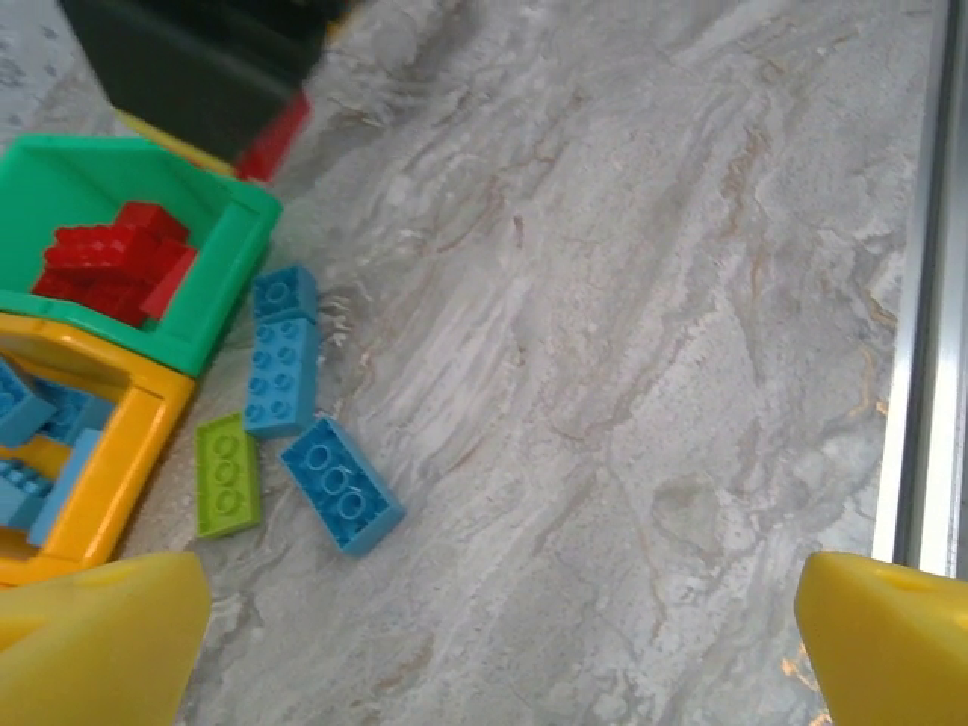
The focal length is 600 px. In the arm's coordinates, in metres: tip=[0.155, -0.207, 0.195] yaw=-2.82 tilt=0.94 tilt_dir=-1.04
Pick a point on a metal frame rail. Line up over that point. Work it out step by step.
Metal frame rail: at (923, 303)
Going straight down, the gripper lands at: (617, 631)
Error right in the picture ≈ 0.153 m
Error up in the picture ≈ 0.139 m
Picture right, in the arm's axes = (cos(yaw), sin(yaw)) = (cos(-2.82), sin(-2.82)) = (-0.949, -0.316)
Picture up, in the arm's axes = (-sin(yaw), cos(yaw)) = (0.316, -0.949)
Move = error right * picture right + error up * picture up = 0.153 * (-0.949, -0.316) + 0.139 * (0.316, -0.949) = (-0.101, -0.180) m
Target = tip + move = (0.155, -0.207) + (-0.101, -0.180) = (0.054, -0.387) m
Length of the move = sqrt((-0.101)^2 + (-0.180)^2) = 0.206 m
Lined up already (within 0.02 m)? 0.206 >= 0.02, so no
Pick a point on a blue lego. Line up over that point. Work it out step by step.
Blue lego: at (341, 484)
Going straight down, the gripper lands at: (617, 631)
Error right in the picture ≈ -0.126 m
Error up in the picture ≈ 0.066 m
Picture right, in the arm's axes = (cos(yaw), sin(yaw)) = (cos(-2.82), sin(-2.82)) = (-0.949, -0.316)
Picture up, in the arm's axes = (-sin(yaw), cos(yaw)) = (0.316, -0.949)
Move = error right * picture right + error up * picture up = -0.126 * (-0.949, -0.316) + 0.066 * (0.316, -0.949) = (0.140, -0.023) m
Target = tip + move = (0.155, -0.207) + (0.140, -0.023) = (0.295, -0.230) m
Length of the move = sqrt(0.140^2 + (-0.023)^2) = 0.142 m
Lined up already (within 0.02 m)? 0.142 >= 0.02, so no
